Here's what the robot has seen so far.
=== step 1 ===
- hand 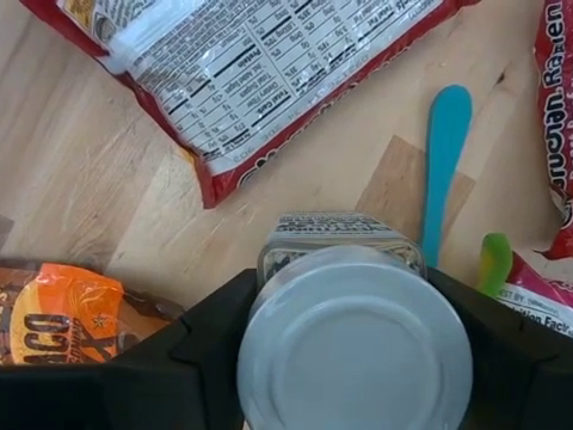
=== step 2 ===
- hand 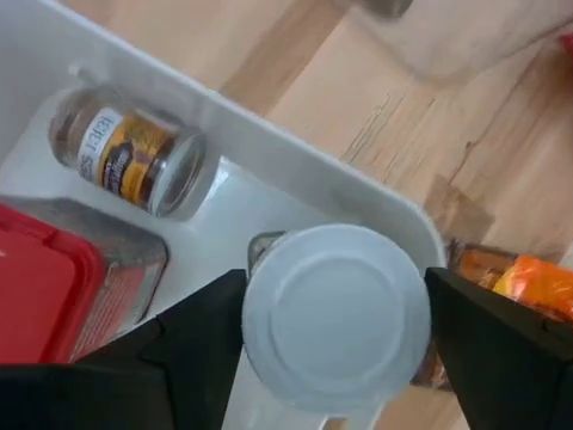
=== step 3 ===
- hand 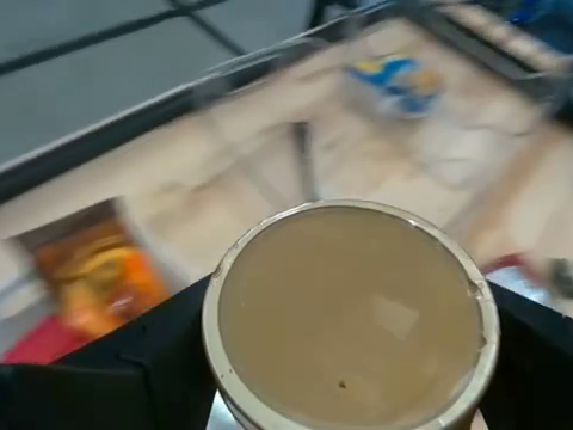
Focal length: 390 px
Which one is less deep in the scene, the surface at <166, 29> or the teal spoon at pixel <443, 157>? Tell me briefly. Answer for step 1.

Should be the surface at <166, 29>.

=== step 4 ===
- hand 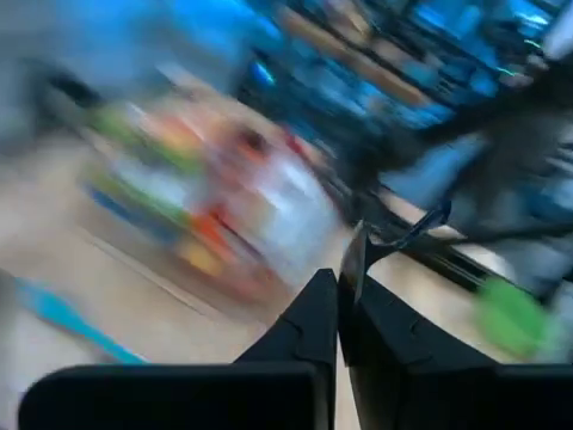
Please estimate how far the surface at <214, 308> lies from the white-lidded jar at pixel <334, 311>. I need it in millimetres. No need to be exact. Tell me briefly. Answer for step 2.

My estimate is 28 mm.

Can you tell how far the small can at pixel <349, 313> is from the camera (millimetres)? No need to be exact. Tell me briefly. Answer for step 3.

Roughly 79 mm from the viewpoint.

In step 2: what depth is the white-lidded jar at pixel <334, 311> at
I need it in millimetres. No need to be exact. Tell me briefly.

About 90 mm.

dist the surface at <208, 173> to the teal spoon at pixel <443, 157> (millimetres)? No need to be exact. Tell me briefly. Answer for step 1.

About 109 mm apart.

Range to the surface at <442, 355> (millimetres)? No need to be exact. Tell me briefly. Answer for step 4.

I'd estimate 59 mm.

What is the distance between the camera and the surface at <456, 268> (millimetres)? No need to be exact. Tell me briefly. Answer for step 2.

Somewhere near 201 mm.

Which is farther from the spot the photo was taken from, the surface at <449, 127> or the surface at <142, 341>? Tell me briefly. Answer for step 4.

The surface at <449, 127> lies farther out.

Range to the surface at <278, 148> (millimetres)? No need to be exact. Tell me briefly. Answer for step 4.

413 mm or so.

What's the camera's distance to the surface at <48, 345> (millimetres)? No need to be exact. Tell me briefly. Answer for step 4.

The camera is 303 mm from the surface at <48, 345>.

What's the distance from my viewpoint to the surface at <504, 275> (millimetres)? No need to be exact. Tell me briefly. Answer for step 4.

It's about 713 mm away.

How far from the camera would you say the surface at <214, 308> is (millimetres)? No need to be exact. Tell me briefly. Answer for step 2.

Around 80 mm.

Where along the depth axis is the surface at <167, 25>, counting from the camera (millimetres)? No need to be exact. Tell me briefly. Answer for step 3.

The depth is 1947 mm.

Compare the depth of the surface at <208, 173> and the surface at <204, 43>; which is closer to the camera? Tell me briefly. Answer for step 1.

That's the surface at <204, 43>.

